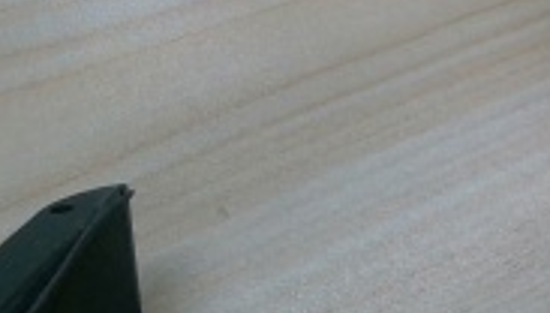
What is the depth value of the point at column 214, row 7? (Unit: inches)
5
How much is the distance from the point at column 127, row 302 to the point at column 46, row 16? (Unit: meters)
0.08
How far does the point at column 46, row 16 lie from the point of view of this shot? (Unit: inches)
5
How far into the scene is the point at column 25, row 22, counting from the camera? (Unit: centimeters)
14
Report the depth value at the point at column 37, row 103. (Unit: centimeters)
13
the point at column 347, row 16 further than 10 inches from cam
no
